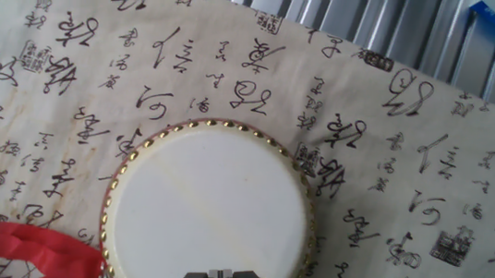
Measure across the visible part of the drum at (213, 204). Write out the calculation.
True size: about 15.5 cm
Edge pixels: (100, 214), (309, 197)
Size in pixels = sqrt((309 - 100)^2 + (214 - 197)^2) = 210 px
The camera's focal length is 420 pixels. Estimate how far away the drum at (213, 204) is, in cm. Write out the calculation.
Distance from the camera = focal length * true size / size in pixels = 420 * 15.5 / 210 = 31.0 cm
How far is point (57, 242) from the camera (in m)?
0.392
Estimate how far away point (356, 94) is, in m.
0.423
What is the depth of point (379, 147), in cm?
42.4
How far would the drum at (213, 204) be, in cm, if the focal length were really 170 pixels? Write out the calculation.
Distance from the camera = focal length * true size / size in pixels = 170 * 15.5 / 210 = 12.5 cm
